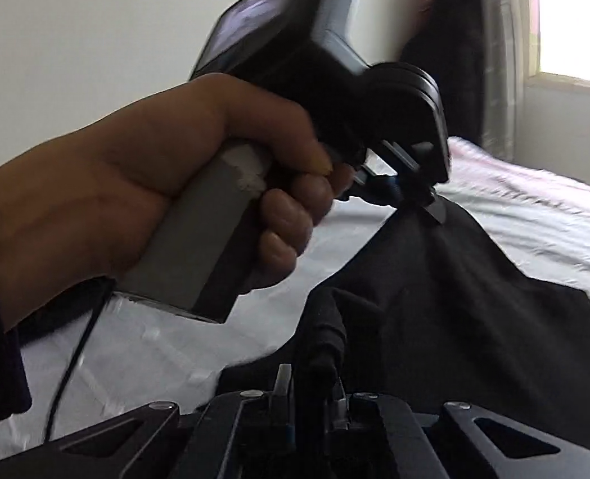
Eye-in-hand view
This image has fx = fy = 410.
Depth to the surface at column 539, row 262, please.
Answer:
48.9cm
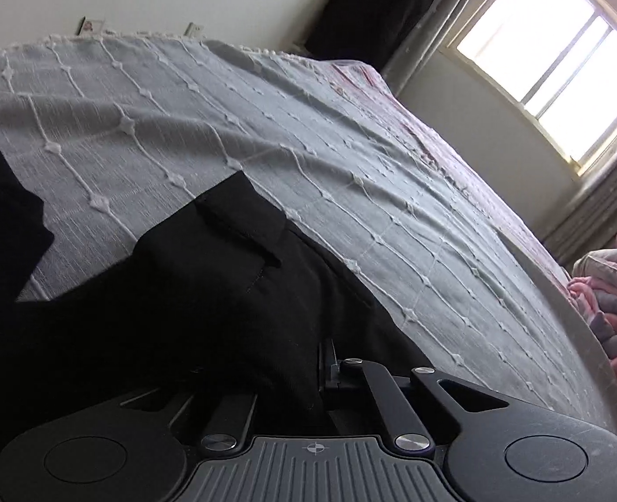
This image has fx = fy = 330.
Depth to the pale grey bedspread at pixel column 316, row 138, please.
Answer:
43.6cm
